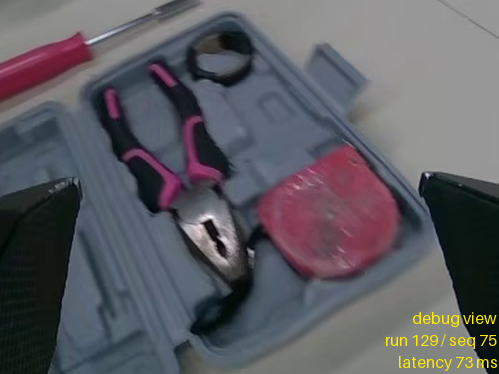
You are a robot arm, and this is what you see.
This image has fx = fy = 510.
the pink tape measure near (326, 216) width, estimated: 58 mm
